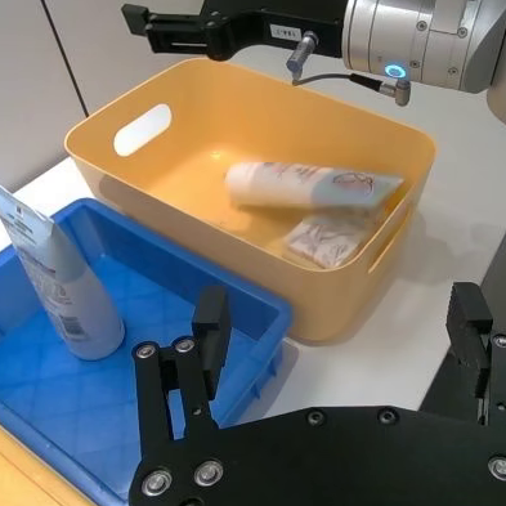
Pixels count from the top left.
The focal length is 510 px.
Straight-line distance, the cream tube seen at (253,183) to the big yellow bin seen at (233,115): 10.9 cm.
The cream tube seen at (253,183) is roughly 4.3 cm across.
